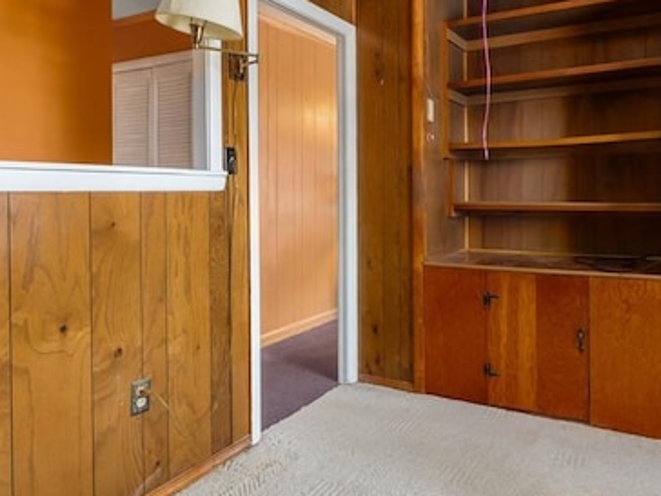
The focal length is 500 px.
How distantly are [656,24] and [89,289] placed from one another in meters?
2.72

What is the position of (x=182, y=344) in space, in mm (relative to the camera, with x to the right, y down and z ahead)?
(-524, 343, 1994)

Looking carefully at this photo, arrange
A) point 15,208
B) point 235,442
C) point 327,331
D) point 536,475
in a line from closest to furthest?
1. point 15,208
2. point 536,475
3. point 235,442
4. point 327,331

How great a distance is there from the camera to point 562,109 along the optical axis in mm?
2566

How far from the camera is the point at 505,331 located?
7.85 feet

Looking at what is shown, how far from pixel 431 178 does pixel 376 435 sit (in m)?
1.29

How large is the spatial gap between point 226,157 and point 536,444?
175 cm

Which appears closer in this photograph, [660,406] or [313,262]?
[660,406]

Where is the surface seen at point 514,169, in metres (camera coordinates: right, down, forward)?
(1.08, -0.45, 2.76)

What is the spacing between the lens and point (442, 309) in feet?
8.48

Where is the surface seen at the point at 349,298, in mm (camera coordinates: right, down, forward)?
(129, 276, 2881)

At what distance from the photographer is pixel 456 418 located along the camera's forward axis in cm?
239

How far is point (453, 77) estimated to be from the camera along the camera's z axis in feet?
9.21

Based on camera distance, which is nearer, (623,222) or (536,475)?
(536,475)

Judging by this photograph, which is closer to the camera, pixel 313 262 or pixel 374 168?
pixel 374 168

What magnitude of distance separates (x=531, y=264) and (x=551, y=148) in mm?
602

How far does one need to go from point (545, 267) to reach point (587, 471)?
0.86 metres

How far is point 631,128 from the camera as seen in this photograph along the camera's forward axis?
2.37 m

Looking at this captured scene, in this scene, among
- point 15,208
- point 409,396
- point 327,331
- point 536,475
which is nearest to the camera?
point 15,208

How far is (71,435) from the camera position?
1696mm

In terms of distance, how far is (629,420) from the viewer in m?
2.12

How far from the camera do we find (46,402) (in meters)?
1.62

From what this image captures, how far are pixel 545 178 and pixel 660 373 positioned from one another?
3.72 ft
